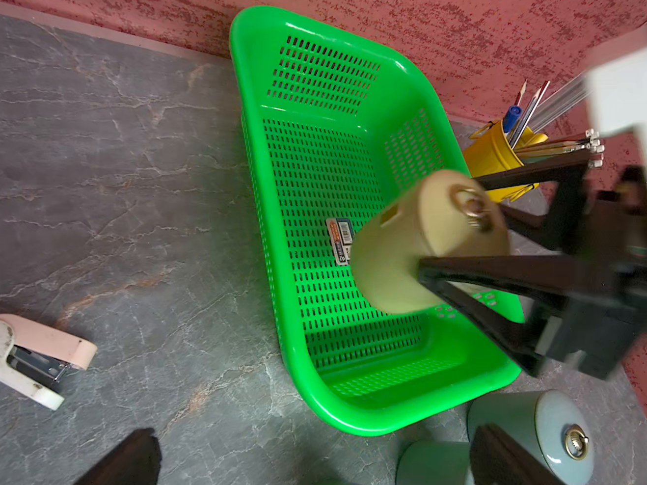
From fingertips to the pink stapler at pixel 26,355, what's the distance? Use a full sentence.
Measured at the fingertips, my distance to the pink stapler at pixel 26,355 is 21.9 centimetres.
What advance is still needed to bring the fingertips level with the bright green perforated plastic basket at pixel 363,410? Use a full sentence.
The remaining forward travel before the fingers are even with the bright green perforated plastic basket at pixel 363,410 is 9.2 centimetres.
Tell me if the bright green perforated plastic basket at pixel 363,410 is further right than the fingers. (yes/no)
yes
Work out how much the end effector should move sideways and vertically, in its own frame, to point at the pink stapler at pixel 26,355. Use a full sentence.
Aligning the claw with the pink stapler at pixel 26,355 in the end effector's frame takes 18.5 centimetres left and 6.2 centimetres down.
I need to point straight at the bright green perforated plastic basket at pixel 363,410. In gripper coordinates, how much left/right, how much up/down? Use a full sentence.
Aligning the claw with the bright green perforated plastic basket at pixel 363,410 in the gripper frame takes 3.2 centimetres right and 10.0 centimetres down.
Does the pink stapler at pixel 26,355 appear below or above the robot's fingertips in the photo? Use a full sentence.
The pink stapler at pixel 26,355 appears above the robot's fingertips in the photo.
